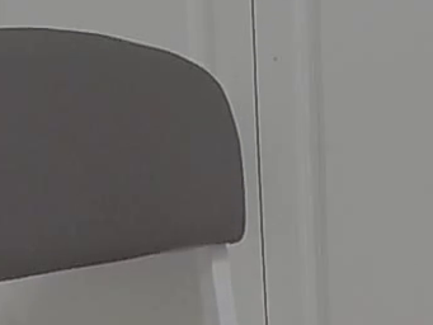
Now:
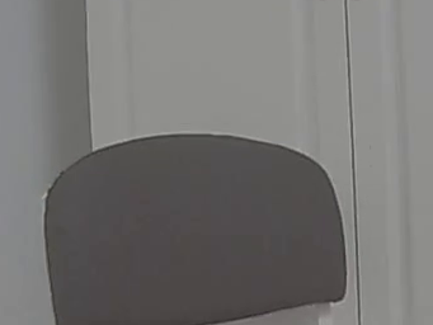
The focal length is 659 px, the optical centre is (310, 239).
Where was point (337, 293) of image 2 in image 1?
[234, 232]
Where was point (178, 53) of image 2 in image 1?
out of view
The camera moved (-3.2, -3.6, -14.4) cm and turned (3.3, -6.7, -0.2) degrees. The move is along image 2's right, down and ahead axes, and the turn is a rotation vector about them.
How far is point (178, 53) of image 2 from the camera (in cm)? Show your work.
In image 1: out of view, so can't triangulate
Depth by eye ≈ 92.7 cm
